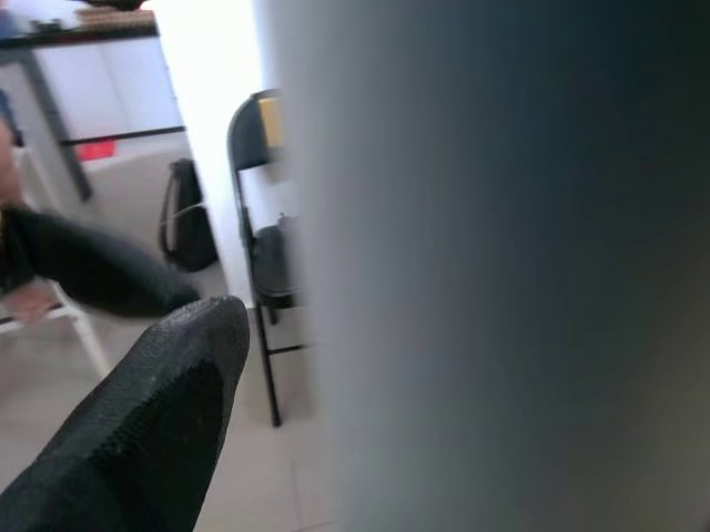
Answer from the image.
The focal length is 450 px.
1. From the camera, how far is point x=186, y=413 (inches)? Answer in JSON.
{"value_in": 3}
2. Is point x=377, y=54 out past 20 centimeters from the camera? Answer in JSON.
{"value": false}
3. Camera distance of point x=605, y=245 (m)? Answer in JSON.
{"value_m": 0.08}
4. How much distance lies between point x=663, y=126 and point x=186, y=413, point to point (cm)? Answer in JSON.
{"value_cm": 9}
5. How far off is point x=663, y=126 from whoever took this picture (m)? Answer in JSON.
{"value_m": 0.07}
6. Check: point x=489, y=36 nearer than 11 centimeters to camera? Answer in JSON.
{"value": true}
